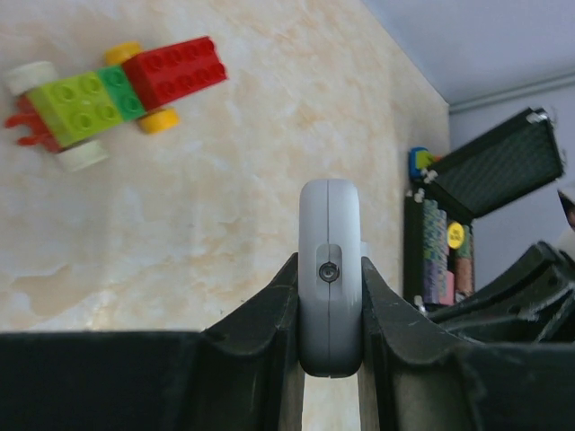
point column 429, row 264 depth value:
616 mm.
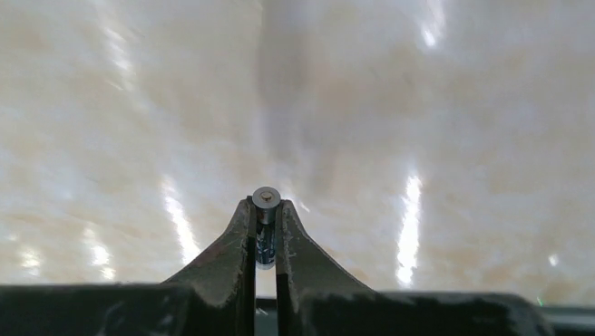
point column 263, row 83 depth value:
157 mm.
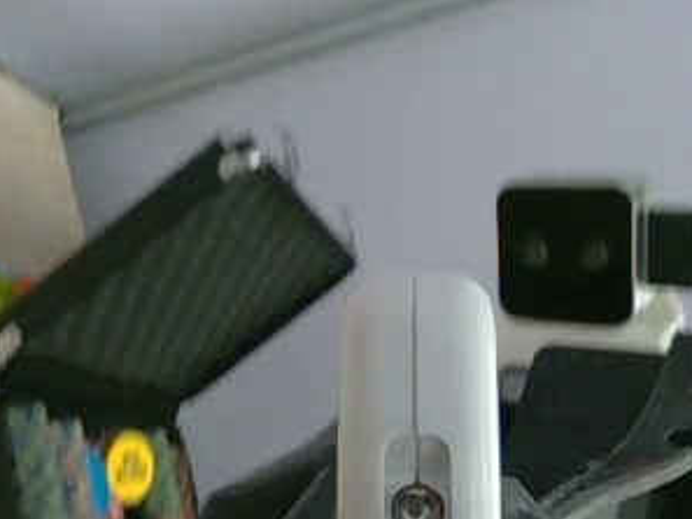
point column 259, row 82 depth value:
978 mm.
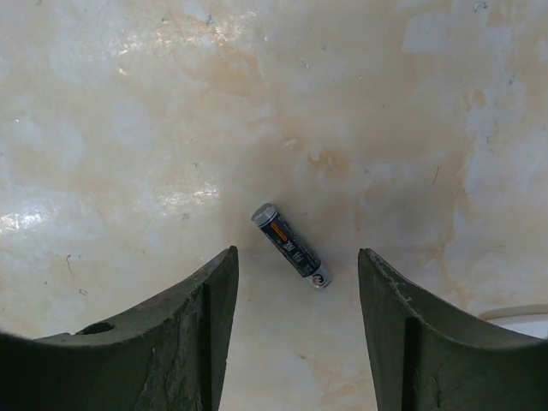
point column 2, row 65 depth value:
138 mm.
